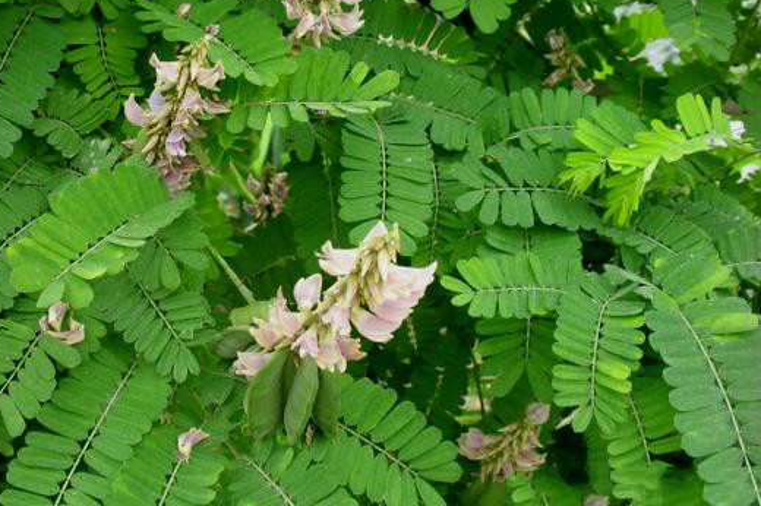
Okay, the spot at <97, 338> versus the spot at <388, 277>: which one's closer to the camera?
The spot at <388, 277>

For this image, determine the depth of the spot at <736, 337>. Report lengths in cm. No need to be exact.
60 centimetres

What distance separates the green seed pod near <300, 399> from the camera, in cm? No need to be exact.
55 centimetres

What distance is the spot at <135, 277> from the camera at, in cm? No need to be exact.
61 centimetres

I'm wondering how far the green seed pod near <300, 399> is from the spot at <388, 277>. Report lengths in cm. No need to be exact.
6 centimetres

